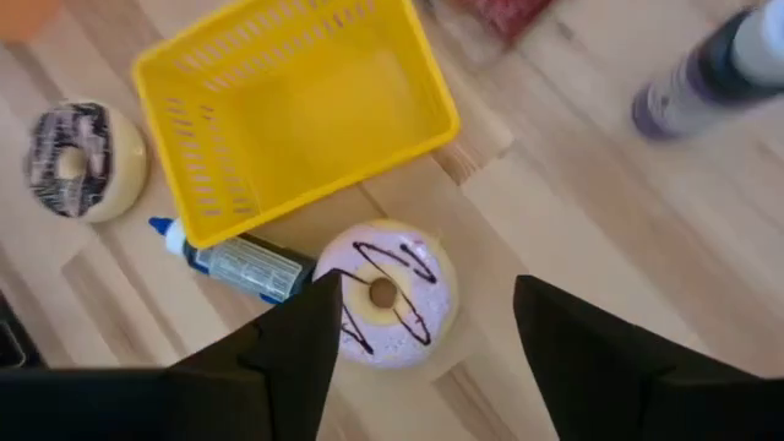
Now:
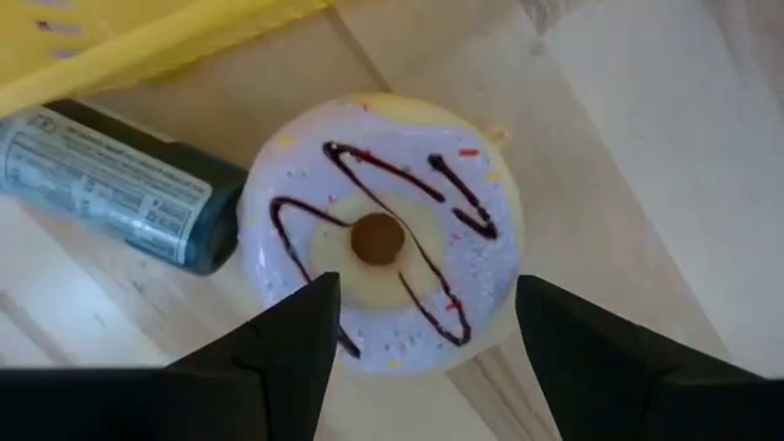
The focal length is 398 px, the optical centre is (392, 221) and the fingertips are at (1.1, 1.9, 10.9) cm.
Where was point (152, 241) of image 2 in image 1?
[273, 293]
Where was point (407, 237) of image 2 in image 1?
[396, 289]
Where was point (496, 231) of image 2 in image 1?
[435, 279]
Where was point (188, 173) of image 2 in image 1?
[291, 260]
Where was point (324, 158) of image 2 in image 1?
[353, 249]
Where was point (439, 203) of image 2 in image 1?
[406, 267]
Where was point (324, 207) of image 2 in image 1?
[353, 272]
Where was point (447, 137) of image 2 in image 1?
[408, 236]
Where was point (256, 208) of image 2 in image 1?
[321, 275]
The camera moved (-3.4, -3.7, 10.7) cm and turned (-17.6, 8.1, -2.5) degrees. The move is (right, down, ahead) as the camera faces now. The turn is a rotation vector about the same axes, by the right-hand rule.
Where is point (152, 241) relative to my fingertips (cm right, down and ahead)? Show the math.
Match in image 1: (273, 293)
Lens distortion: small
Without the rotation = (273, 293) rotated by (17.6, -8.1, 2.5) degrees = (209, 163)
Disparity in y = 163 - 241 = -78 px
Pixels from centre = 163 - 221 = -58 px
Depth = (focal length * move down - pixels from centre * move ahead) / disparity = (398 * (-3.7) - (-58) * 10.7) / (-78) = (-1472.6 - (-620.6)) / (-78) = -852 / (-78) = 10.9 cm
Right of the camera = (x - centre x) * depth / focal length = (152 - 392) * 10.9 / 398 = -6.6 cm
Down from the camera = (y - centre y) * depth / focal length = (241 - 221) * 10.9 / 398 = 0.5 cm
Offset = (right, down, depth) - fingertips = (-6.6, 0.5, 10.9) - (1.1, 1.9, 10.9) = (-7.7, -1.4, 0.0) cm
Between the fingers? no
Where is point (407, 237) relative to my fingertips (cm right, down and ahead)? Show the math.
Match in image 1: (396, 289)
Lens distortion: small
Without the rotation = (396, 289) rotated by (17.6, -8.1, 2.5) degrees = (339, 164)
Disparity in y = 164 - 237 = -73 px
Pixels from centre = 164 - 221 = -57 px
Depth = (focal length * move down - pixels from centre * move ahead) / disparity = (398 * (-3.7) - (-57) * 10.7) / (-73) = (-1472.6 - (-609.9)) / (-73) = -862.7 / (-73) = 11.8 cm
Right of the camera = (x - centre x) * depth / focal length = (407 - 392) * 11.8 / 398 = 0.4 cm
Down from the camera = (y - centre y) * depth / focal length = (237 - 221) * 11.8 / 398 = 0.5 cm
Offset = (right, down, depth) - fingertips = (0.4, 0.5, 11.8) - (1.1, 1.9, 10.9) = (-0.7, -1.4, 0.9) cm
Between the fingers? maybe
